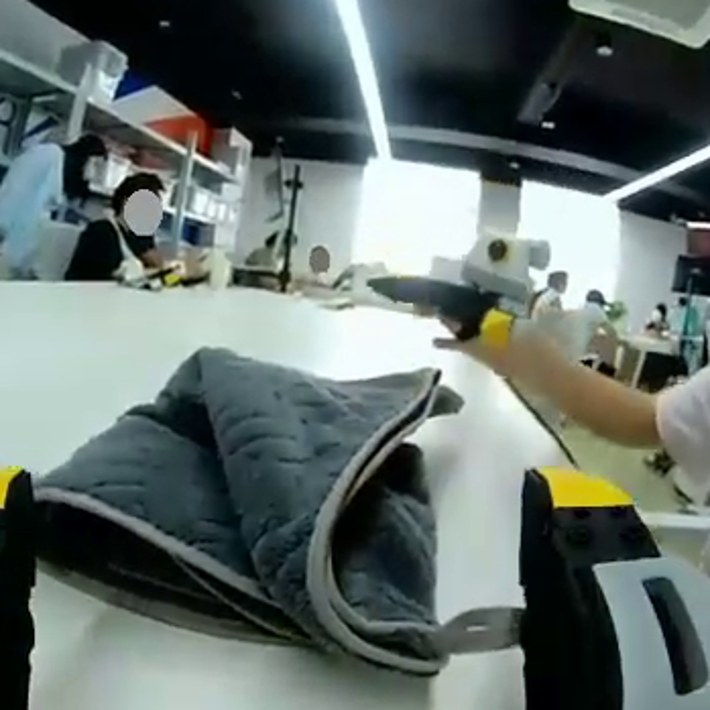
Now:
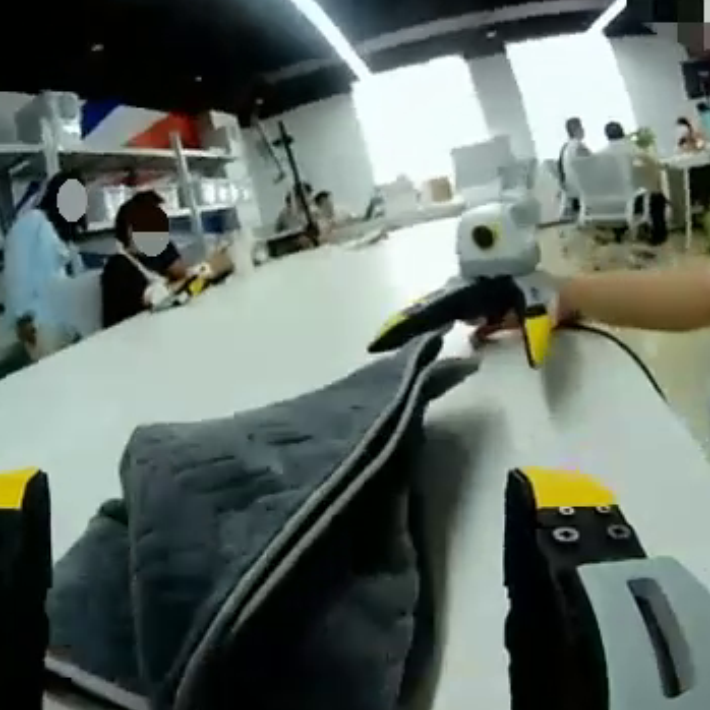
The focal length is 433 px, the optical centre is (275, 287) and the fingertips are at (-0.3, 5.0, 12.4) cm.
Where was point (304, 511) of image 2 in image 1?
[388, 428]
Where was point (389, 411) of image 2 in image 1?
[421, 398]
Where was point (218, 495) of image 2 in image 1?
[301, 409]
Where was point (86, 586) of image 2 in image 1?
[151, 458]
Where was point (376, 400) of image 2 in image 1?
[403, 392]
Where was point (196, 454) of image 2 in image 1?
[280, 376]
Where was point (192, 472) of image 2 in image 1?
[279, 387]
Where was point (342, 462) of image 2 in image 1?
[398, 413]
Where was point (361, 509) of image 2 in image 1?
[402, 456]
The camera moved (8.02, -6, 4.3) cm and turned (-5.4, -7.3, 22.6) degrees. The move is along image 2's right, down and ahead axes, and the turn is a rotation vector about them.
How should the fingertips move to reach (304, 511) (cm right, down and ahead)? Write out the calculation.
In image 1: (388, 428)
Lens distortion: too large to triangulate
Depth by eye ≈ 13.4 cm
Right of the camera ≈ 1.0 cm
Down from the camera ≈ 7.7 cm
From the fingertips = (right, down, depth) − fingertips = (1.0, 7.7, 13.4) − (-0.3, 5.0, 12.4) = (1.3, 2.7, 1.0) cm
Is that point where the fingertips would close? no
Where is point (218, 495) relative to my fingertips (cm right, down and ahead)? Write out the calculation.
In image 1: (301, 409)
Lens distortion: noticeable, but triangulation still works here
Corrected for the turn = (301, 409) rotated by (5.4, 7.3, -22.6) degrees = (392, 339)
Shift in x = 392 − 218 = 174 px
Pixels from centre = 392 − 275 = 117 px
Depth = (focal length × move right − pixels from centre × move ahead) ÷ shift = (433 × 8.02 − 117 × 4.3) ÷ 174 = (3472.66 − 503.1) ÷ 174 = 2969.56 ÷ 174 = 17.1 cm
Right of the camera ≈ -2.4 cm
Down from the camera ≈ 9.0 cm
From the fingertips = (right, down, depth) − fingertips = (-2.4, 9.0, 17.1) − (-0.3, 5.0, 12.4) = (-2.1, 4.0, 4.7) cm
Is that point where the fingertips would close? no
